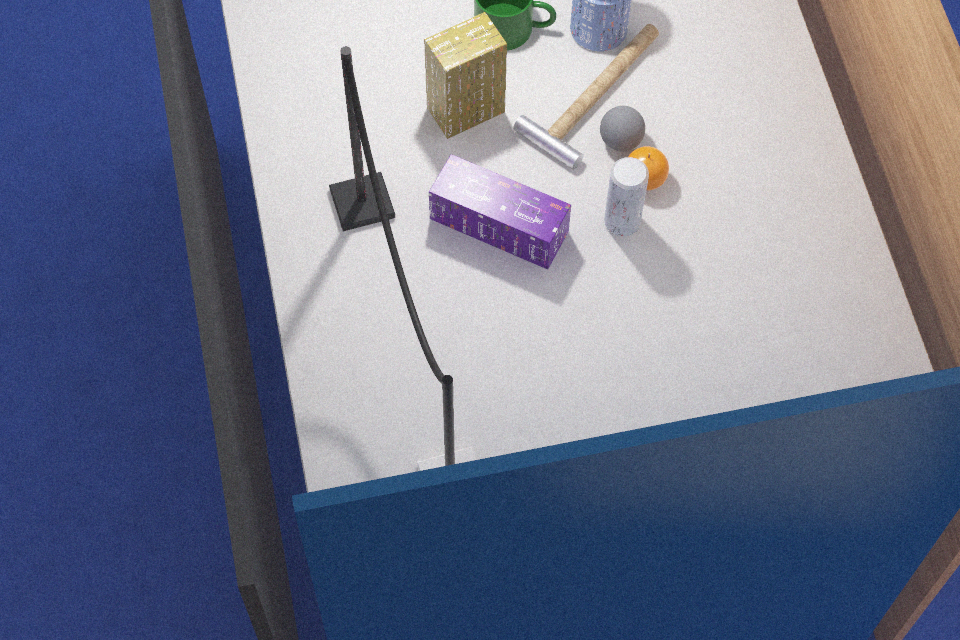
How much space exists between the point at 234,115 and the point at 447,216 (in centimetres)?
128.8

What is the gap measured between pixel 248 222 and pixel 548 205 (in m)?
1.23

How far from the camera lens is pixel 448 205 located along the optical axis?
2.40 meters

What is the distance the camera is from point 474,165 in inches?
95.16

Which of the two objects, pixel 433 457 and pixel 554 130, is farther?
pixel 554 130

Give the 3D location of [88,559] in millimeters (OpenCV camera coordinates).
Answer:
(-722, 441, 3145)

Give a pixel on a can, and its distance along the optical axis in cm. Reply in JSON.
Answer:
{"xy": [626, 196], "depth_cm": 235.2}

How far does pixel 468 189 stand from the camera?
2399mm

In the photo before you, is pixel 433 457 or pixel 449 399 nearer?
pixel 449 399

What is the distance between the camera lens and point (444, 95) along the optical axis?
2436 mm

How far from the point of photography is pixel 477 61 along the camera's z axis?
2.40 meters

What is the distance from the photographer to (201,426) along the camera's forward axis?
3269 mm

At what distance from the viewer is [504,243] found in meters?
2.42

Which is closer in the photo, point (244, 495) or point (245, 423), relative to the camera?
point (244, 495)

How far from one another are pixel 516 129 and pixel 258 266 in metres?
1.05

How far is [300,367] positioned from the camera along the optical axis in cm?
235.4

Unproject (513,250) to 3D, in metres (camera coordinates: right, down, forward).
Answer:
(0.048, -0.099, 2.425)

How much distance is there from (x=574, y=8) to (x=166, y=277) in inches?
48.10
